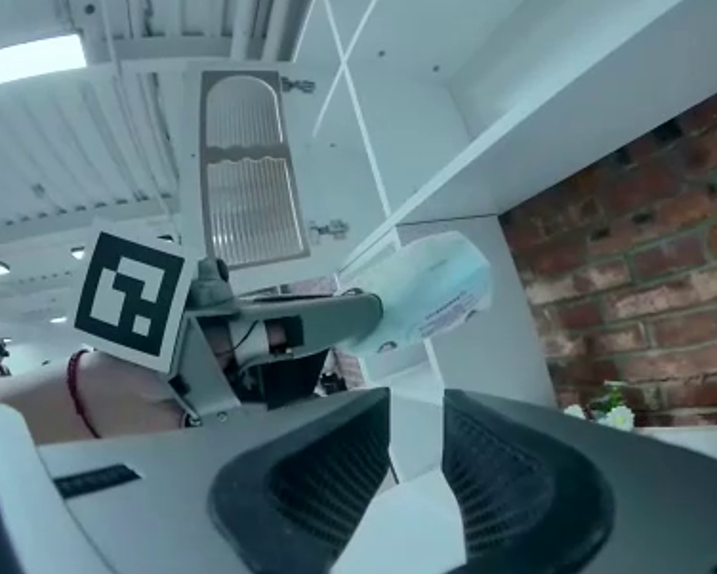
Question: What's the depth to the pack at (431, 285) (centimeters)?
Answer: The camera is 21.5 centimeters from the pack at (431, 285).

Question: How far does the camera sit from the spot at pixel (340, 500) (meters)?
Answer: I'd say 0.083 meters.

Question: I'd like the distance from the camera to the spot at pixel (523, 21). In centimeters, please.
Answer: Approximately 31.5 centimeters.

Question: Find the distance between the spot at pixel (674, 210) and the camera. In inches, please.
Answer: Around 9.8 inches.

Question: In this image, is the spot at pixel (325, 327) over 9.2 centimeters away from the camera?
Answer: Yes.

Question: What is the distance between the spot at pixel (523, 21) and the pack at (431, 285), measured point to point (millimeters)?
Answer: About 505 millimeters, straight-line.

